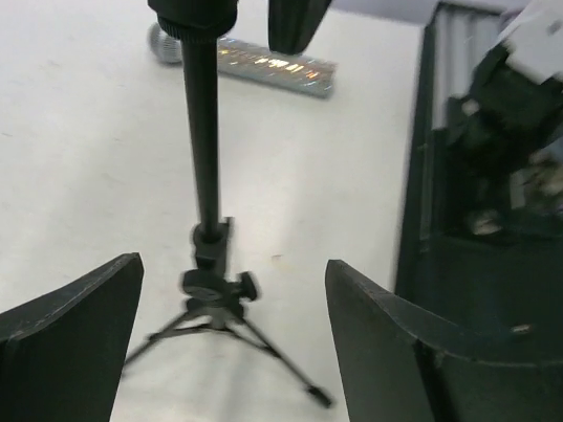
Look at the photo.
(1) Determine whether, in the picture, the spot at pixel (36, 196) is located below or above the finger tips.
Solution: In the picture, the spot at pixel (36, 196) is above the finger tips.
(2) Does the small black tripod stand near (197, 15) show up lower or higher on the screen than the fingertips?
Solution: The small black tripod stand near (197, 15) is higher in the image.
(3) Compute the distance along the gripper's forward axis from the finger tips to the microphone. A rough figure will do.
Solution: Estimated 15 inches.
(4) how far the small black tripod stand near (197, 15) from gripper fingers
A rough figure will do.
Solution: Around 3 inches, I'd say.
